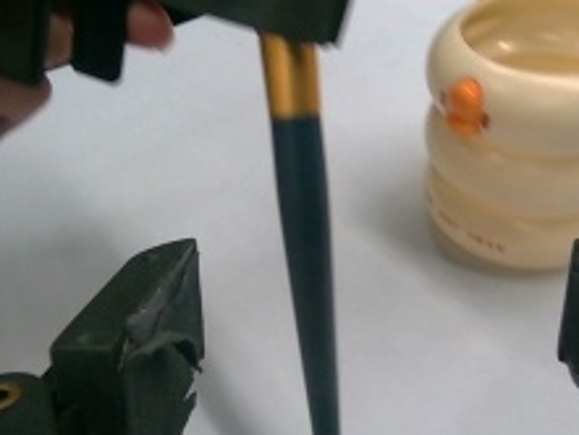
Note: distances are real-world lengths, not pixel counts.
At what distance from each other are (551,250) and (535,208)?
27 mm

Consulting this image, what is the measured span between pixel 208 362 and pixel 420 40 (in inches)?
12.19

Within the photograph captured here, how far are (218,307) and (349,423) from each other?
8.8cm

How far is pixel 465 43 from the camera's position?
0.228 m

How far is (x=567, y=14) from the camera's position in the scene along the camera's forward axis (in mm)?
259

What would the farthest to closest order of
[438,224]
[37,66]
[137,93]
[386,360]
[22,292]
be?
1. [137,93]
2. [22,292]
3. [438,224]
4. [386,360]
5. [37,66]

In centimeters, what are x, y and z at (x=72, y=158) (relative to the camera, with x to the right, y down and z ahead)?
(-14.1, -3.8, 38.5)

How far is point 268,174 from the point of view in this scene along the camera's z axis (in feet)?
1.137

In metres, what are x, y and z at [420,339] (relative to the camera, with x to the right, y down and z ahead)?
(0.058, 0.054, 0.244)

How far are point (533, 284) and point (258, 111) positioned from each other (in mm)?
223

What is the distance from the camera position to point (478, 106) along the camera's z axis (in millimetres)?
214

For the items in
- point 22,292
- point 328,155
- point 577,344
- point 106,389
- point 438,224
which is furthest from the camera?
point 328,155

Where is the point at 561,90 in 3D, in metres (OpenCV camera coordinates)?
(0.098, -0.045, 0.200)

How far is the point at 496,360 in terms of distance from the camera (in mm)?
230

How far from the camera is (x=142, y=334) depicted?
76 millimetres

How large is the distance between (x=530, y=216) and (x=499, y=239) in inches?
0.77

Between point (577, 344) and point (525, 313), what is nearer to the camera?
point (577, 344)

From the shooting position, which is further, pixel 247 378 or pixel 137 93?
pixel 137 93

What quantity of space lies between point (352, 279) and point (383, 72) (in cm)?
19.7

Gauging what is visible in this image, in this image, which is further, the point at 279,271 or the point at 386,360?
the point at 279,271

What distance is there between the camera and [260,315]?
10.55 inches

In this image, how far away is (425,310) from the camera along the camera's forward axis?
0.837ft

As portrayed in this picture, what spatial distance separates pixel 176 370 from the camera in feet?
0.282
